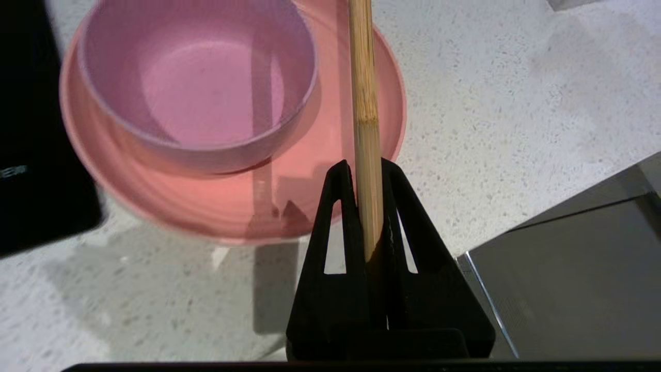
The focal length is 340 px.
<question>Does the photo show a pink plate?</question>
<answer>Yes.</answer>
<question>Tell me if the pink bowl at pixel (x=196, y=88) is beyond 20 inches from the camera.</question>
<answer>No.</answer>
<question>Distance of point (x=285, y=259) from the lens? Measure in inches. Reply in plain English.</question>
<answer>8.1 inches or so.</answer>
